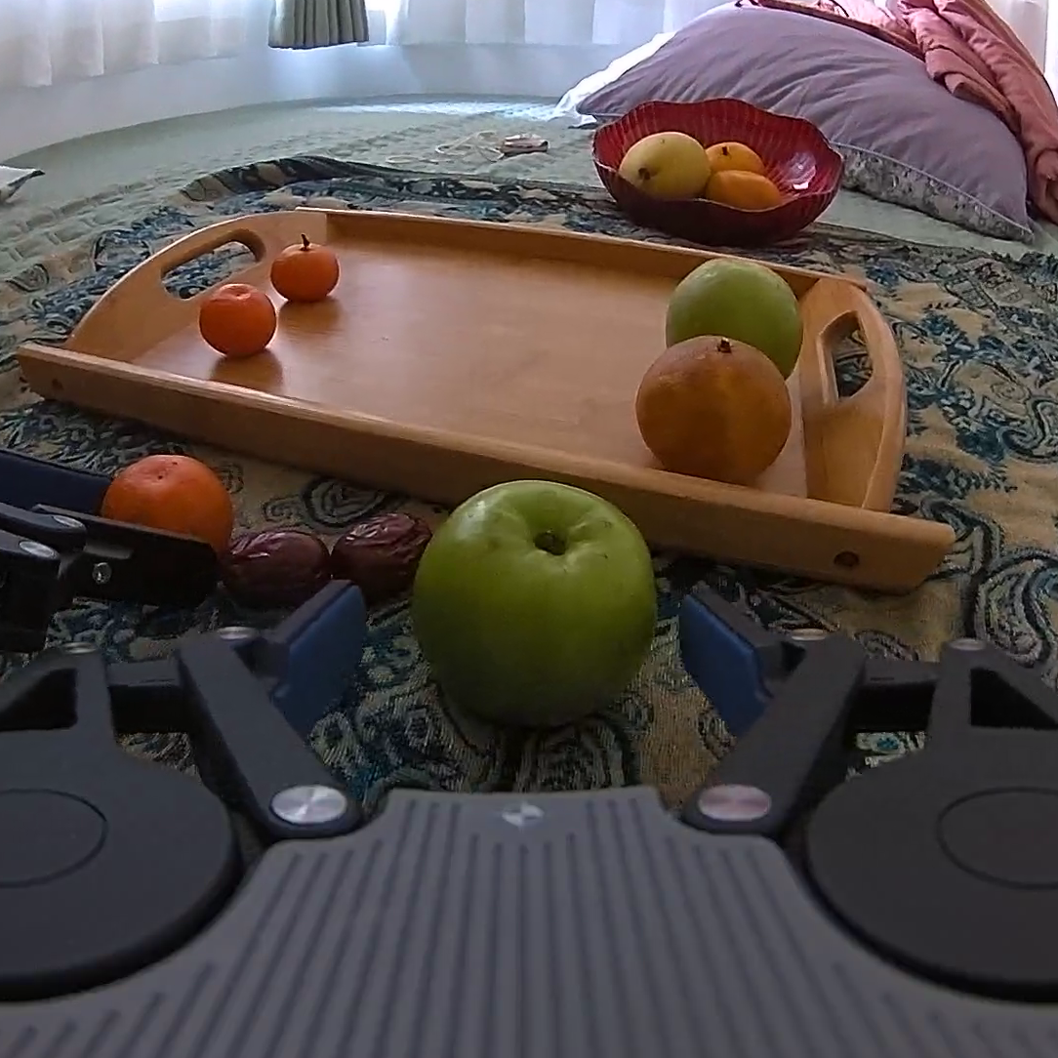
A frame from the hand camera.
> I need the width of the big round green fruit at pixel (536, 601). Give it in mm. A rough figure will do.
roughly 52 mm
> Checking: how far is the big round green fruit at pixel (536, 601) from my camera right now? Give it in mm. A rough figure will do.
roughly 142 mm
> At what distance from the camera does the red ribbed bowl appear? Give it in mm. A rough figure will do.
roughly 572 mm
